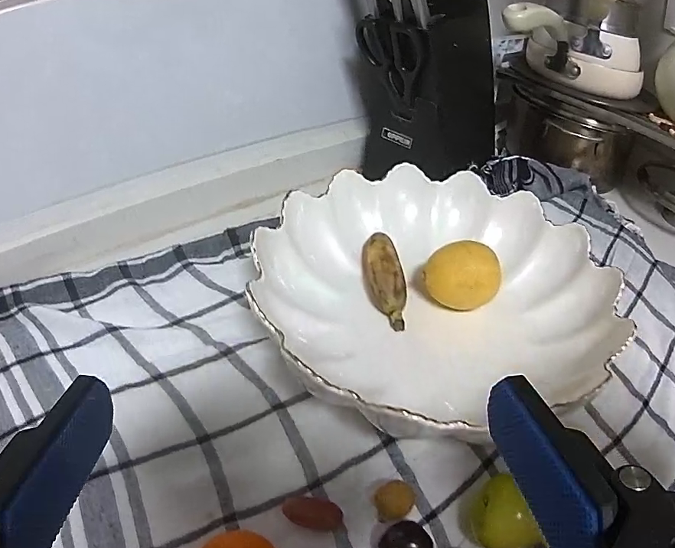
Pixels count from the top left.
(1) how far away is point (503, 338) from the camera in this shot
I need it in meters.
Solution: 0.358 metres
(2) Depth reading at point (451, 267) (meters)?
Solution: 0.352 metres
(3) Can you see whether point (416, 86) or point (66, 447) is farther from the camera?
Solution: Point (416, 86)
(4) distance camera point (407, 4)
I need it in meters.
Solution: 0.380 metres
